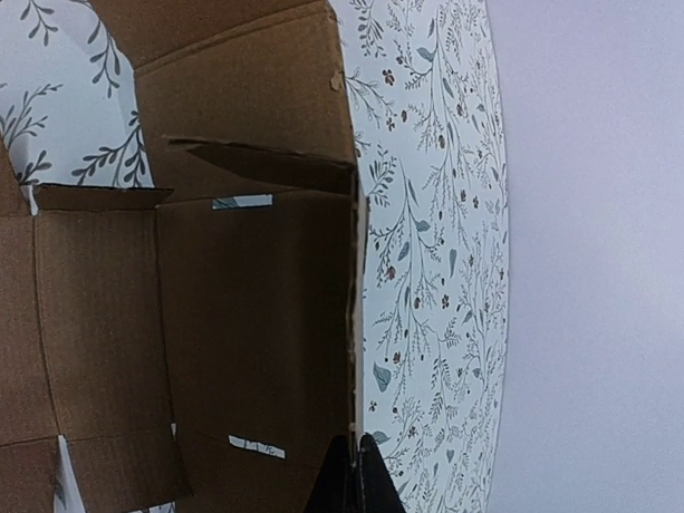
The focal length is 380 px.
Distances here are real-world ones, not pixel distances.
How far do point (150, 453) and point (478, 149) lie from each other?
477mm

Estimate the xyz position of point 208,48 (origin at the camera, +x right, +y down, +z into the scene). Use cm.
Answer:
(-5.5, -8.4, 13.2)

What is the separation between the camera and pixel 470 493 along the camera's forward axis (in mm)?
521

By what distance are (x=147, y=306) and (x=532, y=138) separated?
57.4 cm

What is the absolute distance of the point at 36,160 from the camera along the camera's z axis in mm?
124

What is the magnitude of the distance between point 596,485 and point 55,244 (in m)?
0.76

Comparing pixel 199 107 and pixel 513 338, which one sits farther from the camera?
pixel 513 338

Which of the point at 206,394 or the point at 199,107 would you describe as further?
the point at 206,394

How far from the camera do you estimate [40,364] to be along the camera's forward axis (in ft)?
0.41

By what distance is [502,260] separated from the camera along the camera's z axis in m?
0.54

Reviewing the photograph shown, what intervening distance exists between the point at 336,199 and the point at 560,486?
0.69 m

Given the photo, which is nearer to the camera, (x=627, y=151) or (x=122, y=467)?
(x=122, y=467)

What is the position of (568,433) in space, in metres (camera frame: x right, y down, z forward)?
(0.376, 0.296, 0.509)

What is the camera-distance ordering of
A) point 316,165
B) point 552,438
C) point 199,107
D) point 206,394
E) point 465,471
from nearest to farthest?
point 316,165 → point 199,107 → point 206,394 → point 465,471 → point 552,438

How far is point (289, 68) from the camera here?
0.400 ft

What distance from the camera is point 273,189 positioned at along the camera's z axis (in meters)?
0.14

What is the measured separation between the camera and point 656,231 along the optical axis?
0.41m

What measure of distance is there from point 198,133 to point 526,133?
0.54 meters

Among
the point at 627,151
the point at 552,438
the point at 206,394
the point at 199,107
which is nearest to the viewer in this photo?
the point at 199,107

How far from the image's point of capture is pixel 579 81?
0.46 metres

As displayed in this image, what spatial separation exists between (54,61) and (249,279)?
139 millimetres

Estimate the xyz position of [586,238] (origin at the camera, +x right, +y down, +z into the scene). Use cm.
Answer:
(36.4, -2.7, 48.7)

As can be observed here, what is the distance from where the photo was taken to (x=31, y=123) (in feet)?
0.40
